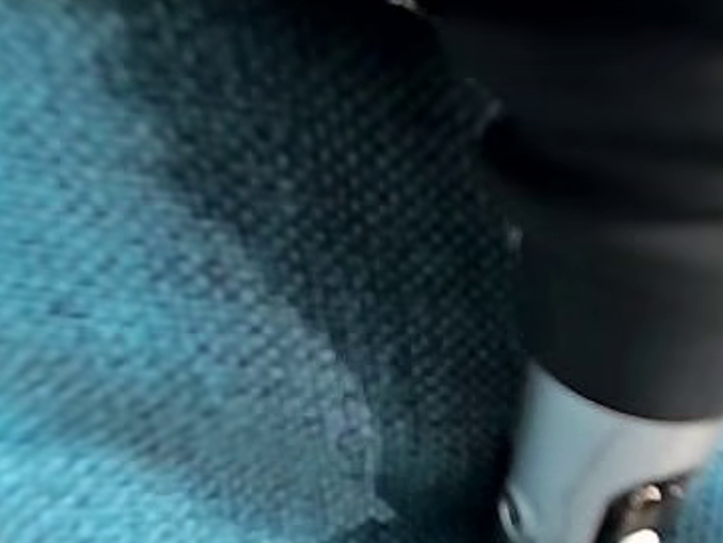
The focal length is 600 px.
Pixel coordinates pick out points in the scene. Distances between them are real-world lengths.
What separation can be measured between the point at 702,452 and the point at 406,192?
0.05m

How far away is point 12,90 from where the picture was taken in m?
0.07

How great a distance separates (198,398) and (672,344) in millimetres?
55

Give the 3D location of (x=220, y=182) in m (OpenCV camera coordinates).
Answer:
(-0.017, -0.011, 0.076)

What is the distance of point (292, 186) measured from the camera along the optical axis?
0.07m

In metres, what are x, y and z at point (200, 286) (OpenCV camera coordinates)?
(-0.019, 0.002, 0.075)

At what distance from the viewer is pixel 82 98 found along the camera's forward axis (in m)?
0.07

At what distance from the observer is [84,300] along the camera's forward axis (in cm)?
7.6

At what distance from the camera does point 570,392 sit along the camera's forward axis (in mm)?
70

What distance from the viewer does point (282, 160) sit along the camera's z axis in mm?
75

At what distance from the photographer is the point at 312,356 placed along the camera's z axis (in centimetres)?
7.5

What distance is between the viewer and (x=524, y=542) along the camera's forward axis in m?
0.08

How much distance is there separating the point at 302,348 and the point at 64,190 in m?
0.03

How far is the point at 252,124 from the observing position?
75 mm

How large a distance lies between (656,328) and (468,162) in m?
0.03

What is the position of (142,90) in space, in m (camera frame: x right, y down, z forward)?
(-0.025, -0.021, 0.075)
